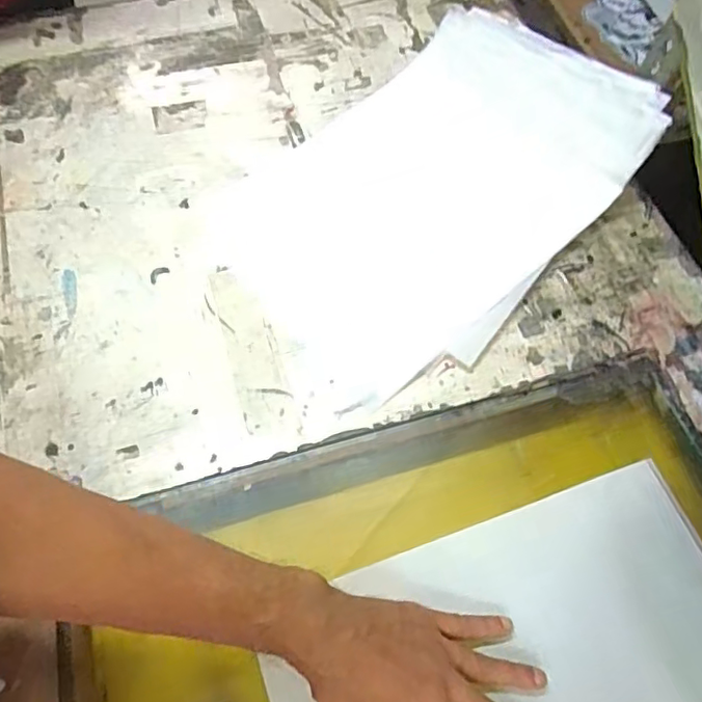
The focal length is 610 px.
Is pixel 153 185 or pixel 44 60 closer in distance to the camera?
pixel 153 185

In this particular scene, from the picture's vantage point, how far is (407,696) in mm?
373

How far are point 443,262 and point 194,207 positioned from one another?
26.0 centimetres

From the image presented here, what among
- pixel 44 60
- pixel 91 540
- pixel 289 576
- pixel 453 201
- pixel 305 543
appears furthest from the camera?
pixel 44 60

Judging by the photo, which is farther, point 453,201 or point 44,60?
point 44,60

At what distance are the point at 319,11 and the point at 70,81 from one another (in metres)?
0.315

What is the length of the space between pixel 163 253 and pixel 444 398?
0.303m

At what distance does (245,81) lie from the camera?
2.332 ft

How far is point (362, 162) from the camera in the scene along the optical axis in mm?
655

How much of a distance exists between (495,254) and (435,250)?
5.8 cm

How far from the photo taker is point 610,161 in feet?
1.935

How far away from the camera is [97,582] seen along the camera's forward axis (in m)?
0.334

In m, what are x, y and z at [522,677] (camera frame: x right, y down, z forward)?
(0.119, 0.227, 0.426)

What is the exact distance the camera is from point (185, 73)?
711mm

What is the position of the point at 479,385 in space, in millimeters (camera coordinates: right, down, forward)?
(113, 31, 541)

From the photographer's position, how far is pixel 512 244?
587 mm

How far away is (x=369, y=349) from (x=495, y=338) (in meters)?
0.117

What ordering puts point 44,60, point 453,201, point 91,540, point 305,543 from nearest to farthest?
point 91,540 < point 305,543 < point 453,201 < point 44,60

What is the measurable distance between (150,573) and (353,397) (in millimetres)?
238

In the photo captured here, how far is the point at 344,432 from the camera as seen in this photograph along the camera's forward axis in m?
0.520

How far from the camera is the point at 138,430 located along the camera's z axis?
1.676ft

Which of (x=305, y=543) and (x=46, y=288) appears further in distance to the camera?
(x=46, y=288)

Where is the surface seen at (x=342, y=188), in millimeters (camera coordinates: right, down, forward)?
(-9, -170, 638)
